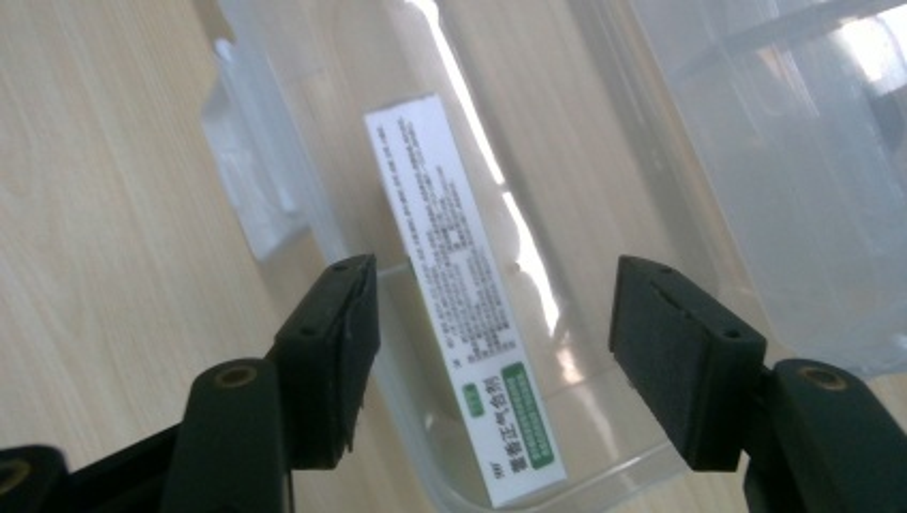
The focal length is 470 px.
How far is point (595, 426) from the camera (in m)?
0.257
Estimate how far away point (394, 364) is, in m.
0.250
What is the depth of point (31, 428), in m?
0.236
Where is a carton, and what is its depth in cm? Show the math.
Location: (456, 289)
Endpoints: (428, 312), (501, 287)
Size in the image = sqrt((501 - 428)**2 + (312 - 287)**2) = 77 px
Actual size ~ 2.6 cm
Distance = focal length * actual size / size in the image = 470 * 2.6 / 77 = 15.9 cm
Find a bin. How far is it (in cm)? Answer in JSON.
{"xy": [600, 137], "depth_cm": 26.0}
